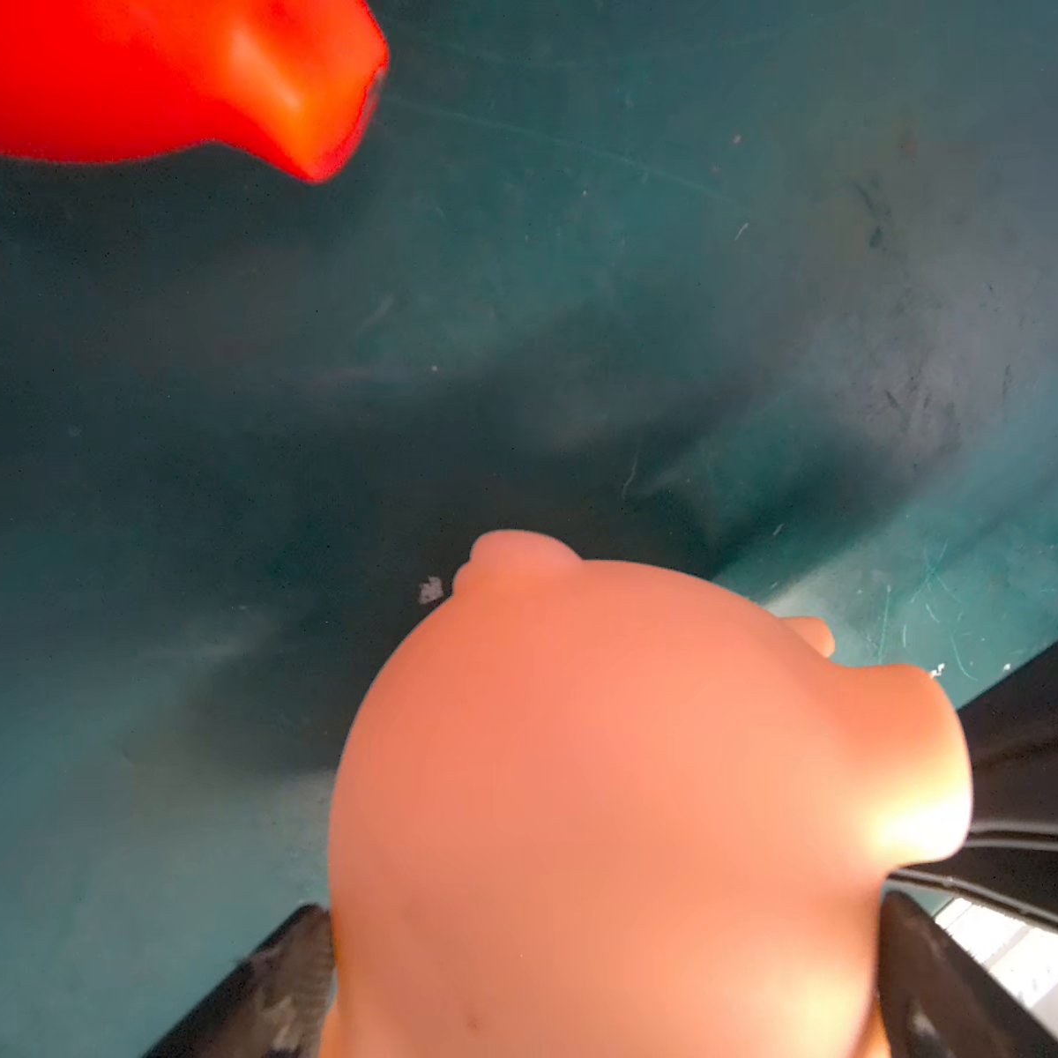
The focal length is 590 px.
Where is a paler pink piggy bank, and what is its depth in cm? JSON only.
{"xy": [689, 938], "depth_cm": 7.8}
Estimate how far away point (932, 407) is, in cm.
18.5
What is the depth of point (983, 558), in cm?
21.5
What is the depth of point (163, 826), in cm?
13.7
